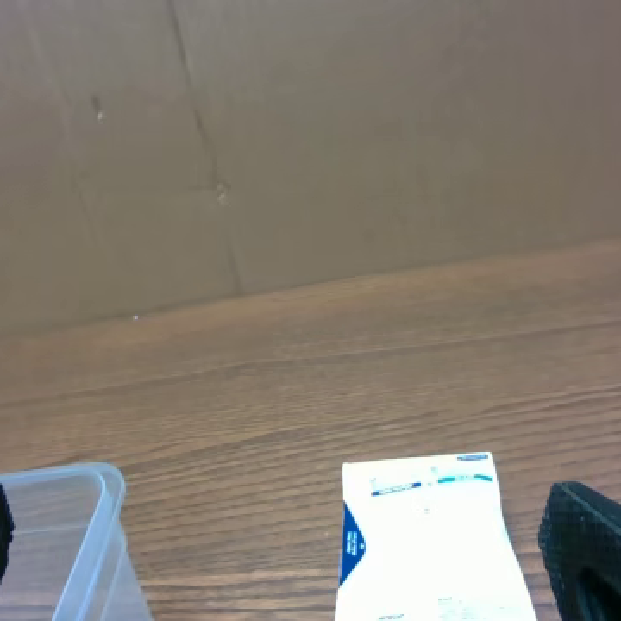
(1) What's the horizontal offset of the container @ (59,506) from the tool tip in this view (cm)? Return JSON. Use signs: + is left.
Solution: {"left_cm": 9.9}
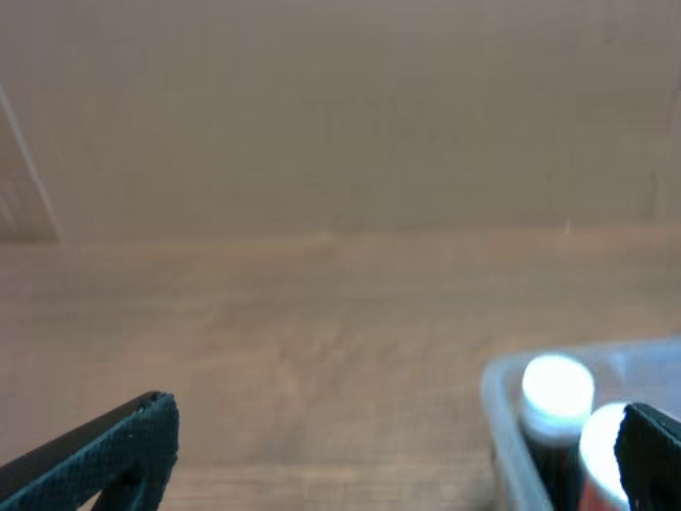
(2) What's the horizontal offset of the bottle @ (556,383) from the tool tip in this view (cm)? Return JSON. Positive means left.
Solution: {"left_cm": -6.9}
